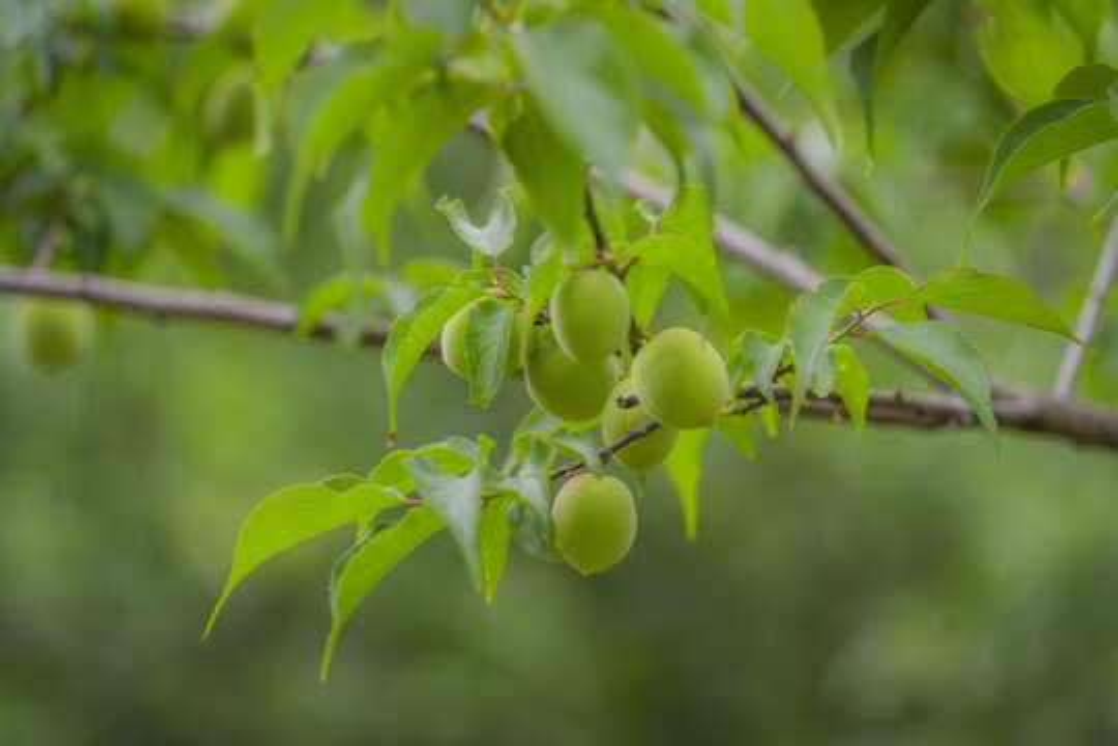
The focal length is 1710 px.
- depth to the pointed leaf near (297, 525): 56 centimeters.
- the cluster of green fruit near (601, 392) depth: 59 centimeters.
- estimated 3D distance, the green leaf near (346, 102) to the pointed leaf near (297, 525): 14 centimeters.
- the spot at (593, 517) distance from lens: 58 centimeters.
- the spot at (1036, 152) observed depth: 57 centimeters.
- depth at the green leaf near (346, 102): 51 centimeters.
